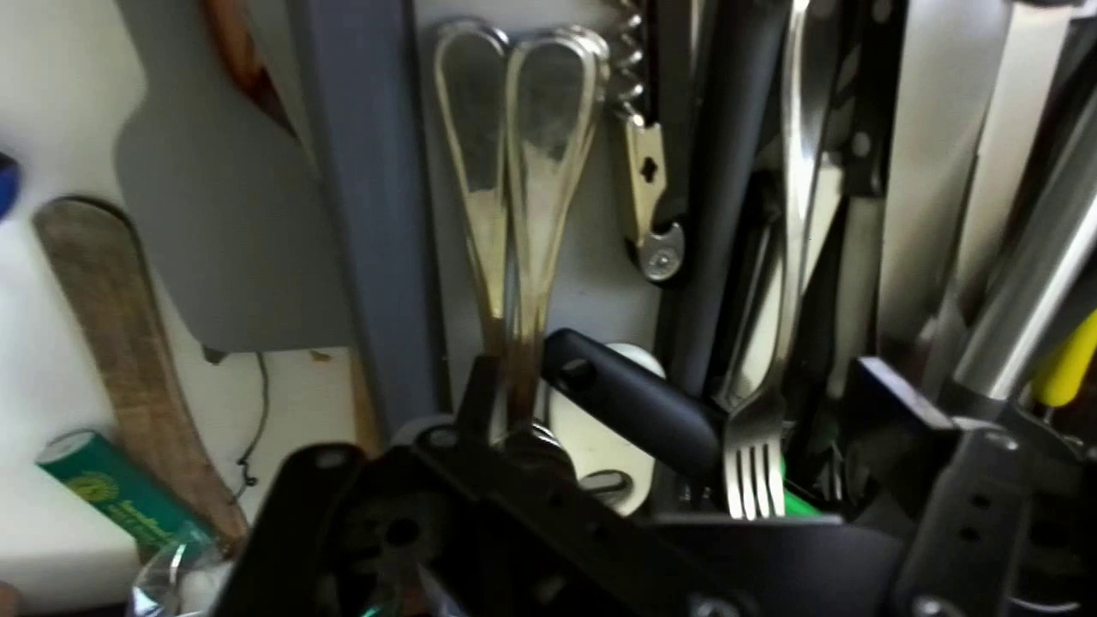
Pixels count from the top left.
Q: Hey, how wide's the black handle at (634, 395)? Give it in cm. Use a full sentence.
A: Width-wise, the black handle at (634, 395) comes in at 2.6cm.
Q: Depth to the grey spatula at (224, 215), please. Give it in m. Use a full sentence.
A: The grey spatula at (224, 215) lies at roughly 0.186m from the camera.
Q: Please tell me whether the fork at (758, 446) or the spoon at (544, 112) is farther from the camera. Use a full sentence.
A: Of the fork at (758, 446) and the spoon at (544, 112), the one sitting further away is the fork.
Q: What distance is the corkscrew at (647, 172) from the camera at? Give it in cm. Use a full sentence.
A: The distance from the camera to the corkscrew at (647, 172) is 19.3cm.
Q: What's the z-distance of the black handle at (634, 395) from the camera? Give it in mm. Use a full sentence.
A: The black handle at (634, 395) lies at roughly 227mm from the camera.
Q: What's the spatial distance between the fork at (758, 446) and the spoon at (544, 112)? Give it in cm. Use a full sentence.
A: Going straight from the fork at (758, 446) to the spoon at (544, 112) covers 14.9cm.
